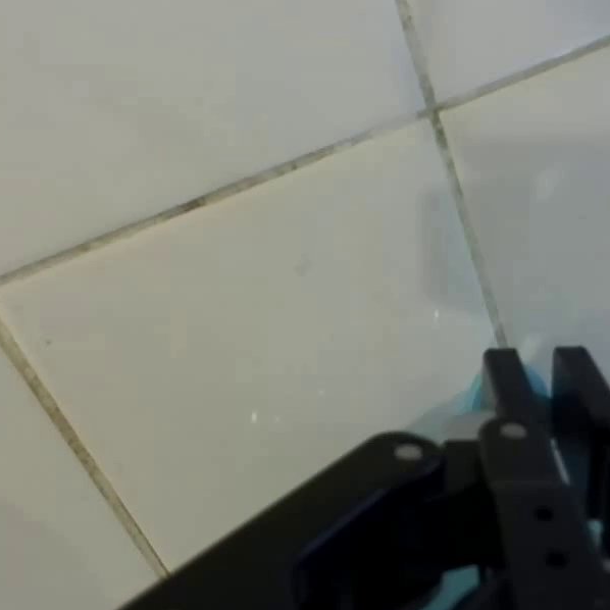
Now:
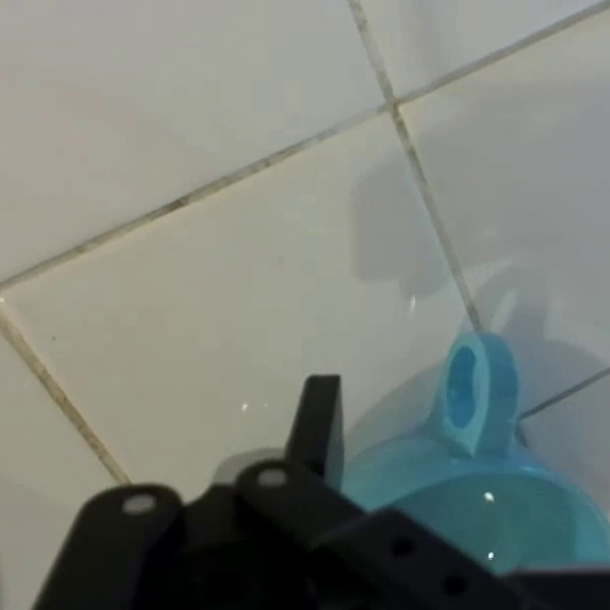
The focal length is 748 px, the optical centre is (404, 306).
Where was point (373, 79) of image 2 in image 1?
[414, 81]
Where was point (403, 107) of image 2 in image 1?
[444, 114]
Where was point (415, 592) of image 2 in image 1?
on the gripper
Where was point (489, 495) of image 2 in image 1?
hidden
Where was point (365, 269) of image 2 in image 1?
[391, 286]
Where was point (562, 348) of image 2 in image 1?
hidden
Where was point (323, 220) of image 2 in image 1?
[350, 231]
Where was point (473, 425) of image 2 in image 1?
hidden
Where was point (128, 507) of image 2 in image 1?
on the gripper
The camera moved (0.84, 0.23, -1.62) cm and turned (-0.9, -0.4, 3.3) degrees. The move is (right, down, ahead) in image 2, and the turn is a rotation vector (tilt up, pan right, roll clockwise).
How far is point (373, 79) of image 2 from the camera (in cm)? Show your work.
In image 1: (414, 81)
Lens distortion: small
Corrected for the turn = (414, 81) rotated by (0.9, 0.4, -3.3) degrees = (406, 68)
Parallax in x = 406 - 373 = 33 px
Pixels from centre = 406 - 404 = 2 px
Depth = (focal length * move right - pixels from centre * move ahead) / parallax = (748 * 0.84 - 2 * (-1.62)) / 33 = (628.32 - (-3.24)) / 33 = 631.56 / 33 = 19.1 cm
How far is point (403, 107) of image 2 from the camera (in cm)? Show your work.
In image 1: (444, 114)
Lens distortion: small
Corrected for the turn = (444, 114) rotated by (0.9, 0.4, -3.3) degrees = (438, 99)
Parallax in x = 438 - 403 = 35 px
Pixels from centre = 438 - 404 = 34 px
Depth = (focal length * move right - pixels from centre * move ahead) / parallax = (748 * 0.84 - 34 * (-1.62)) / 35 = (628.32 - (-55.08)) / 35 = 683.4 / 35 = 19.5 cm
